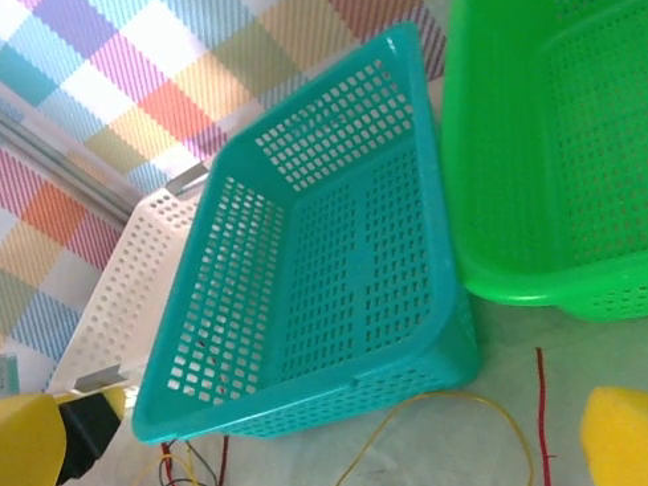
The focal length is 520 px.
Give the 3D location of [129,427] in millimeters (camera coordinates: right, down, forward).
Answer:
(-215, 202, 574)

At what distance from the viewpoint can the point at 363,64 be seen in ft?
1.63

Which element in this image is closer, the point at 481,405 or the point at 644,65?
the point at 481,405

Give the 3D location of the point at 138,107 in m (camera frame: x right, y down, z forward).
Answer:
(-0.279, -0.203, 0.765)

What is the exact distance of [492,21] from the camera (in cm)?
44.9

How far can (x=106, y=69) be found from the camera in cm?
71.7

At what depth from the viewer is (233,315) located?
47.8 cm

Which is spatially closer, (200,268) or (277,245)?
(200,268)

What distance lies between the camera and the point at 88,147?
86.7 centimetres

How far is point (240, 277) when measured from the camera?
505 millimetres

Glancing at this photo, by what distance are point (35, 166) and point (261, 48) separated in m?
0.51

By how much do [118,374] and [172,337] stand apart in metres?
0.11

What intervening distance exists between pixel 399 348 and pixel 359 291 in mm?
195

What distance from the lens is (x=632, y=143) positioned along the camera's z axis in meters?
0.36

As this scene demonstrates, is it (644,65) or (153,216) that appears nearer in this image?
(644,65)

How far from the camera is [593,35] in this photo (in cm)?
44.9

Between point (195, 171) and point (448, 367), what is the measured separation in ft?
1.58
